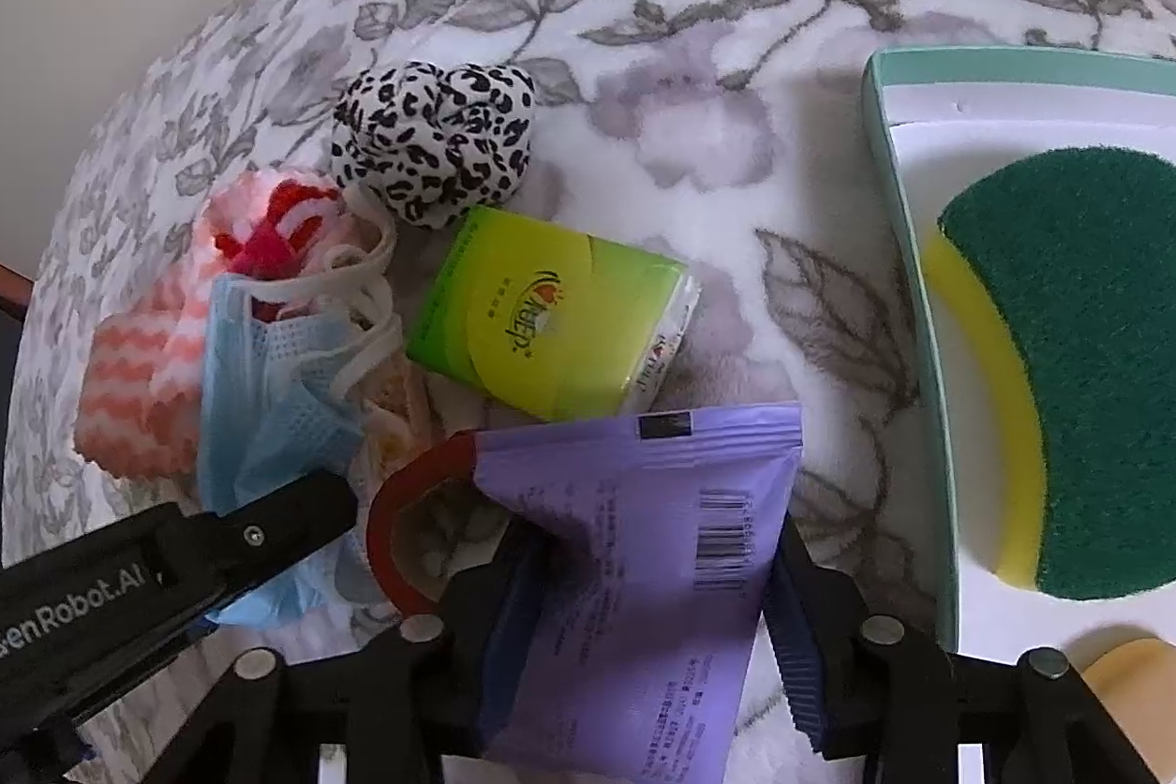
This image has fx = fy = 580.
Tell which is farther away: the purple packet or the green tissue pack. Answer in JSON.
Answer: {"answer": "green tissue pack"}
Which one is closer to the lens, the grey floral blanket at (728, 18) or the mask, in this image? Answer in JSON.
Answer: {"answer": "mask"}
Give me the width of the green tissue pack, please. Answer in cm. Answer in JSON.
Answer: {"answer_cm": 4.4}
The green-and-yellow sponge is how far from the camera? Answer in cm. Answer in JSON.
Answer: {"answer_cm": 8.6}
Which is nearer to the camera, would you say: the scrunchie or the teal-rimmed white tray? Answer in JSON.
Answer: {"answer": "teal-rimmed white tray"}
